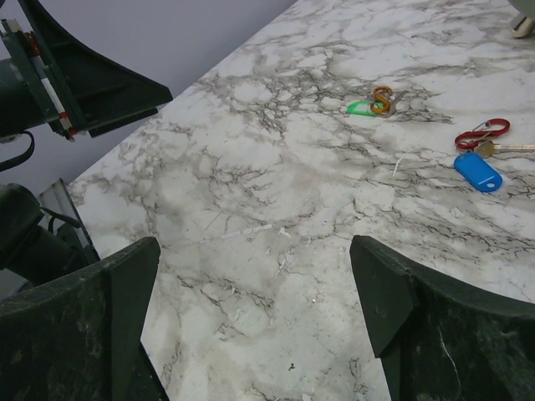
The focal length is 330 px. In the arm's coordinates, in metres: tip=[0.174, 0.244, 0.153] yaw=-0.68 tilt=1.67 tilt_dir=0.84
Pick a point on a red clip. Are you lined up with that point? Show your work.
Red clip: pixel (478, 134)
Going straight down, the gripper lands at: (335, 354)
Gap right in the image: about 0.173 m
Gap up in the image: about 0.169 m
Image right, in the arm's axes = (cos(yaw), sin(yaw)) = (cos(-0.68), sin(-0.68)) = (0.778, -0.629)
Image up, in the arm's axes = (-sin(yaw), cos(yaw)) = (0.629, 0.778)
Move = gap right * image right + gap up * image up = 0.173 * (0.778, -0.629) + 0.169 * (0.629, 0.778) = (0.241, 0.023) m
Goal = tip + move = (0.174, 0.244) + (0.241, 0.023) = (0.415, 0.267) m
Length of the move = sqrt(0.241^2 + 0.023^2) = 0.242 m
Lined up (within 0.02 m)? 0.242 >= 0.02, so no
